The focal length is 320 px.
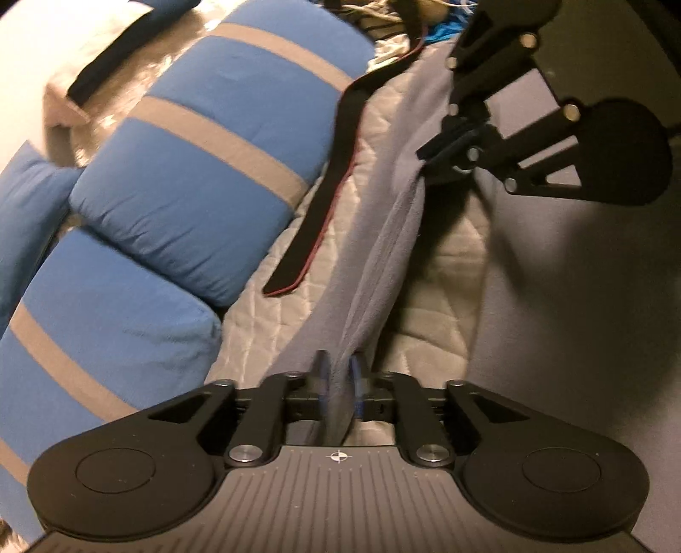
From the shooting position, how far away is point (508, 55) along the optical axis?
0.335 ft

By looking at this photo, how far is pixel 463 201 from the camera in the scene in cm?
23.8

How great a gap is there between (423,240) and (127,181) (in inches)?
15.61

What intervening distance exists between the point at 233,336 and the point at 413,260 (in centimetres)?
25.0

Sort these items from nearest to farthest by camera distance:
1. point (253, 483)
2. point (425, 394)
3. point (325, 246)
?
point (253, 483), point (425, 394), point (325, 246)

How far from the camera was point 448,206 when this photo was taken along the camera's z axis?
0.246 m

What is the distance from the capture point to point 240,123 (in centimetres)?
40.6

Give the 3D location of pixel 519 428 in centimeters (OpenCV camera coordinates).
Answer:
(4.5, 3.5, 6.3)

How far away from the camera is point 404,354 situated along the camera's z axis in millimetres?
213

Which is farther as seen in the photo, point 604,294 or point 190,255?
point 190,255

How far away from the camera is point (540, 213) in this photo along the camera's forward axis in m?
0.158

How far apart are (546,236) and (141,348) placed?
0.439 meters

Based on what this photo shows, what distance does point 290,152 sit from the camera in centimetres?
43.8

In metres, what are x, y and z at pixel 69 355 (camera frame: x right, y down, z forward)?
(-0.363, 0.093, 0.307)

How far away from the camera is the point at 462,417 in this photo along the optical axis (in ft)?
0.254

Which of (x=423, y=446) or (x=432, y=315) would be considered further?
(x=432, y=315)

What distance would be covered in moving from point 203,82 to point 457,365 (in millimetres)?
509

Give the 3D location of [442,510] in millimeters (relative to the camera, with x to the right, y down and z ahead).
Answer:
(18, 38, 42)

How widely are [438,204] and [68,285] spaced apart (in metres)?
0.478

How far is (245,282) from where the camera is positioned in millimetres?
432

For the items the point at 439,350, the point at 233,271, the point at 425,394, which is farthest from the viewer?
the point at 233,271

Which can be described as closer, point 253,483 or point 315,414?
point 253,483

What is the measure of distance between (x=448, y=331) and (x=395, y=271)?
0.197 feet
